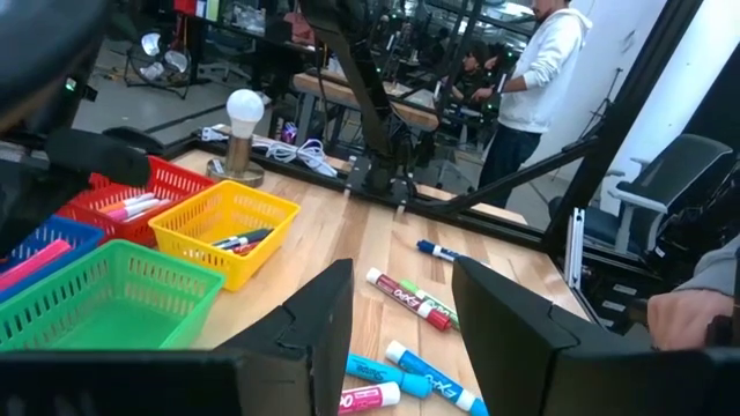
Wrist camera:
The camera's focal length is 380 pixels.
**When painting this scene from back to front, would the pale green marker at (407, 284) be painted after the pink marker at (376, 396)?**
no

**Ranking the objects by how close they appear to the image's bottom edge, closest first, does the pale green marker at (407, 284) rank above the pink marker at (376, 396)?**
no

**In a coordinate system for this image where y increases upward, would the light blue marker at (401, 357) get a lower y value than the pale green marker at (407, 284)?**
yes

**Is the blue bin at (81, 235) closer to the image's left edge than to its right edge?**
yes

